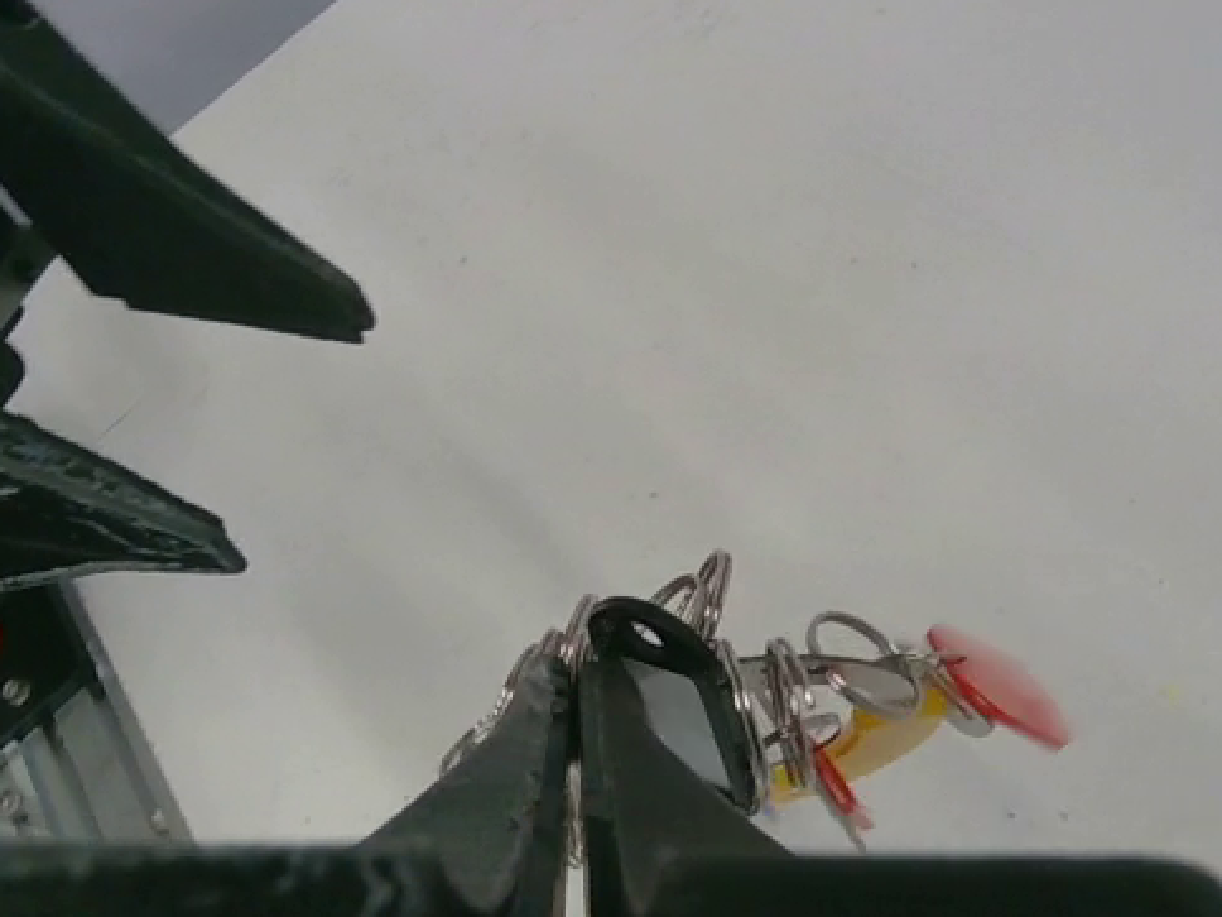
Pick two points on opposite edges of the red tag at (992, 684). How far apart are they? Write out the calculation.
Real span ≈ 5.8 cm
Edges: (926, 640), (1069, 735)
Span in the image = √((1069 - 926)² + (735 - 640)²) = 172 px
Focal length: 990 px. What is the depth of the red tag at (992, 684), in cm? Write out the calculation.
Depth = focal length × real span / span in the image = 990 × 5.8 / 172 = 33.4 cm
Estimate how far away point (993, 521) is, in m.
0.379
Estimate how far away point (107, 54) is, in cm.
68.0
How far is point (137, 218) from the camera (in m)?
0.188
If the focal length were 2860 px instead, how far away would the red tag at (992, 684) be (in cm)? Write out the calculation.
Depth = focal length × real span / span in the image = 2860 × 5.8 / 172 = 96.4 cm
